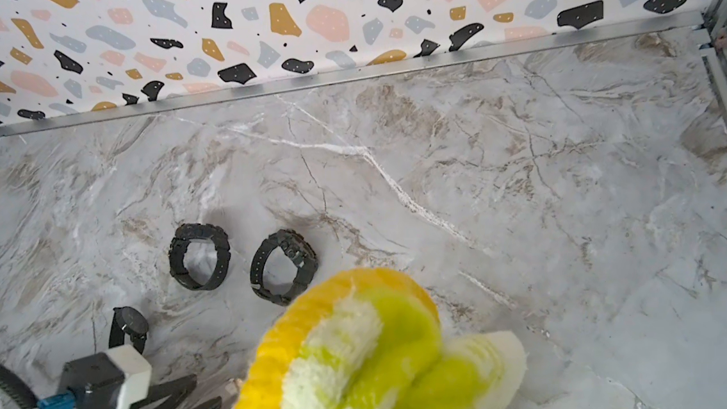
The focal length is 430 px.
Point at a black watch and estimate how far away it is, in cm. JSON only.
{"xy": [189, 231], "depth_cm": 52.1}
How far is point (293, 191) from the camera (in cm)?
56.8
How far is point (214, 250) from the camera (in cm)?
56.0
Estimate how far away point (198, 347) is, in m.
0.513
